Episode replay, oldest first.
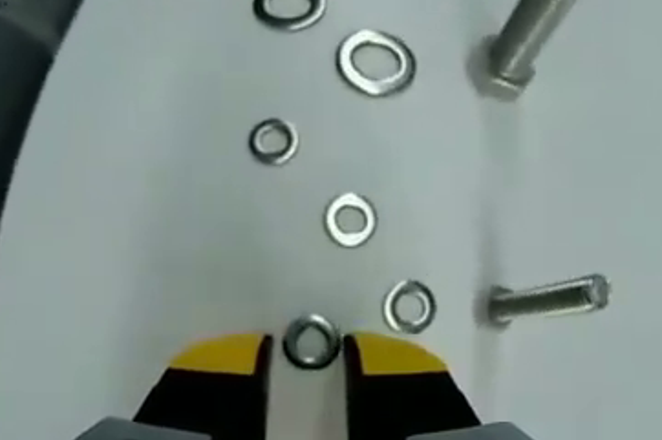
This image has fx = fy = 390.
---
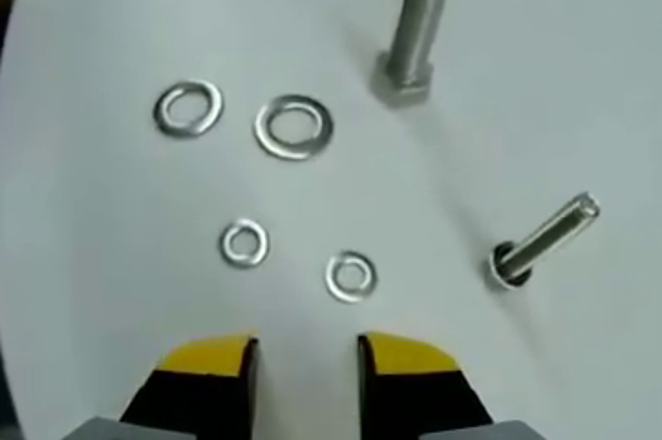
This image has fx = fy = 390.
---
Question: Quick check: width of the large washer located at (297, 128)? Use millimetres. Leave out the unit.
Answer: 36

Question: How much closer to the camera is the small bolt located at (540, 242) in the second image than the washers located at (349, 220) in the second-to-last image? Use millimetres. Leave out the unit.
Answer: 32

